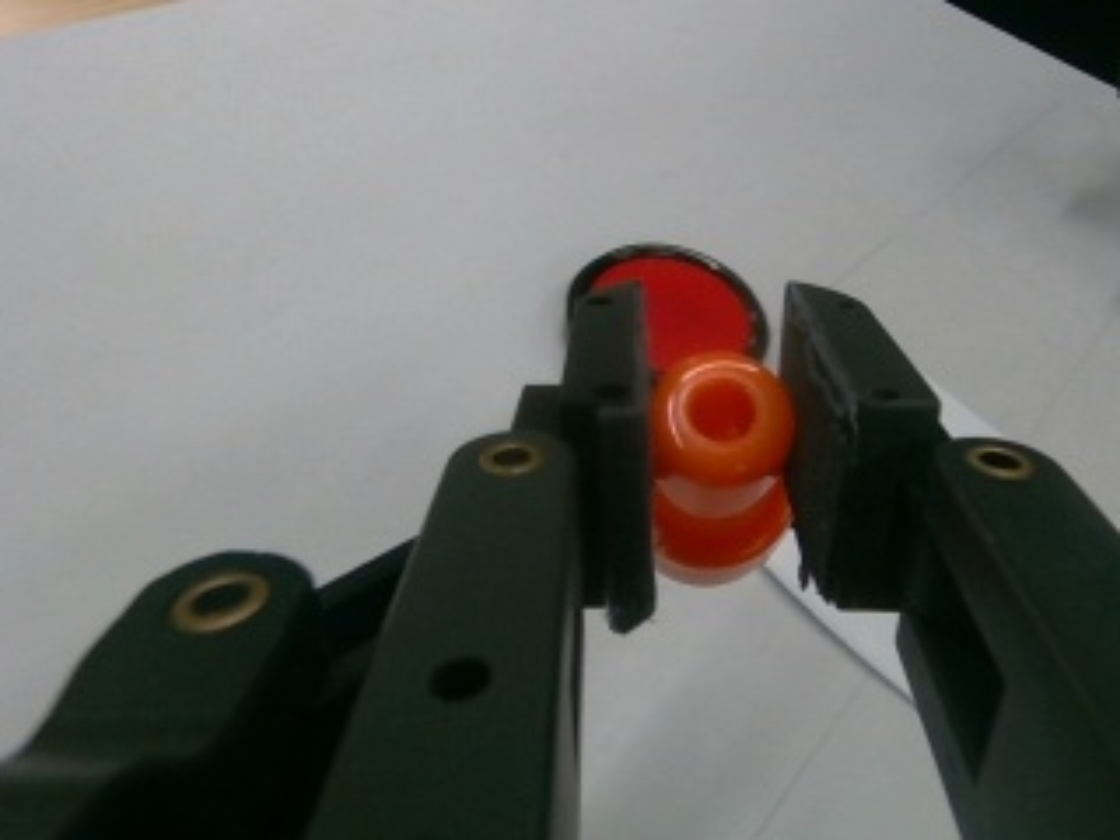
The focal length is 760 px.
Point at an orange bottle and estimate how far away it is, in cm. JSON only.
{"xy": [719, 400], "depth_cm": 10.6}
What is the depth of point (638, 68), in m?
0.372
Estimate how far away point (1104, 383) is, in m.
0.296
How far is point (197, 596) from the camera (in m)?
0.060
